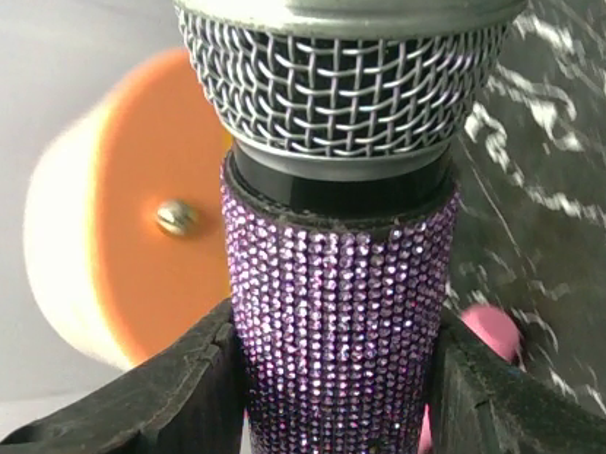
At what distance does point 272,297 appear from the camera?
10.2 cm

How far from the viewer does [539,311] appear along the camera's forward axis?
0.401 meters

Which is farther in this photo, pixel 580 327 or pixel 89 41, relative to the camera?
pixel 89 41

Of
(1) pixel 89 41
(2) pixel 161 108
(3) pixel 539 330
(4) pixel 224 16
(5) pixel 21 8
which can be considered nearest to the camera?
(4) pixel 224 16

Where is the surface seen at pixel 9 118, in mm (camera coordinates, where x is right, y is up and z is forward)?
(-238, 88, 532)

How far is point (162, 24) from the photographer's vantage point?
547 millimetres

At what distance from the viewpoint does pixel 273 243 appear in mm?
95

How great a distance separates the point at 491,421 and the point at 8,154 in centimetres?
54.5

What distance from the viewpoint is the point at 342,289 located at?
9.7cm

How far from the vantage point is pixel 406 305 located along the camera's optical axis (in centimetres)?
10.2

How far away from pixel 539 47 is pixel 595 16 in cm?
4.1

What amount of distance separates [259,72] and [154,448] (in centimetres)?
4.7

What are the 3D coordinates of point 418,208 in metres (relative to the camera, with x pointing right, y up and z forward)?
(0.018, 0.003, 0.094)

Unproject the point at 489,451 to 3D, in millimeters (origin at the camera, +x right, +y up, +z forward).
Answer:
(24, -29, 80)

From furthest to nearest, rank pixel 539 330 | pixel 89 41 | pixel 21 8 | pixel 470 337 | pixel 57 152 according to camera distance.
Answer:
pixel 89 41
pixel 21 8
pixel 57 152
pixel 539 330
pixel 470 337

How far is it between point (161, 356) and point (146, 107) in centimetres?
28.4

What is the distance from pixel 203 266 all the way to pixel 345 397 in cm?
27.2

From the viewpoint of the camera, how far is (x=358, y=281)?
9.6 centimetres

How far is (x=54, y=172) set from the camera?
0.422 m

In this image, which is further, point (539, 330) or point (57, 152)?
point (57, 152)

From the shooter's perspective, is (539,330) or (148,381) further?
(539,330)

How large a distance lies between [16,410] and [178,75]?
45.5 cm

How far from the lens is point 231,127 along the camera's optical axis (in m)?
0.090
